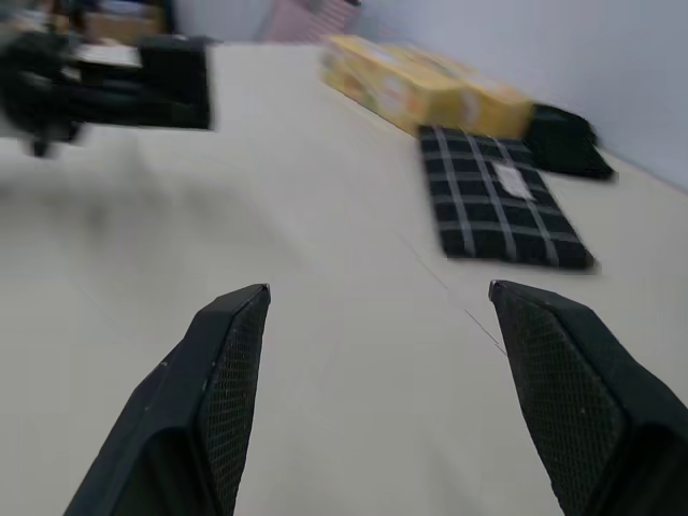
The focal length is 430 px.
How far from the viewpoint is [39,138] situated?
26.2 centimetres

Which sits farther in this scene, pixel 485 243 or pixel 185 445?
pixel 485 243

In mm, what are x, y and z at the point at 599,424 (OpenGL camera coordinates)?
(38, -24, -62)

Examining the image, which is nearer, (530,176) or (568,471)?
(568,471)

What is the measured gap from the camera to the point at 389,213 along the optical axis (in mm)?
366

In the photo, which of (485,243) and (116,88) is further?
(485,243)

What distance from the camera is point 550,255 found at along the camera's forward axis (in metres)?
0.333

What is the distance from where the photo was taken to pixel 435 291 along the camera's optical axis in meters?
0.299

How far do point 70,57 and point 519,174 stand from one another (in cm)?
38.0

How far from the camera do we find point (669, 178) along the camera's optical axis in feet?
1.699

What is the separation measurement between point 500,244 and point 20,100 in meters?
0.330

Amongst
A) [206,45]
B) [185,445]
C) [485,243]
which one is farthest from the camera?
[485,243]

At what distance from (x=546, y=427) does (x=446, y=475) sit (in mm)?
129

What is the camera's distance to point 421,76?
0.485 metres

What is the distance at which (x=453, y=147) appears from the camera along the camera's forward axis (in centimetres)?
43.8

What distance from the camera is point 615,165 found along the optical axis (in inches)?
20.90

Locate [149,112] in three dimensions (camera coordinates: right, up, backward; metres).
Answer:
(-0.112, 0.086, -0.250)

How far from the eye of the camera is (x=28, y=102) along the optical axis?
0.793 feet

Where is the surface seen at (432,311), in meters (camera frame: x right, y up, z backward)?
(0.063, -0.036, -0.284)

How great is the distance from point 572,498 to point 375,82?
51.6 cm

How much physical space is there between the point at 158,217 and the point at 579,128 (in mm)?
528

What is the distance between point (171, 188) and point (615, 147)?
1.825 ft

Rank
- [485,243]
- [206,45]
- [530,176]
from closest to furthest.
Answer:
[206,45] < [485,243] < [530,176]
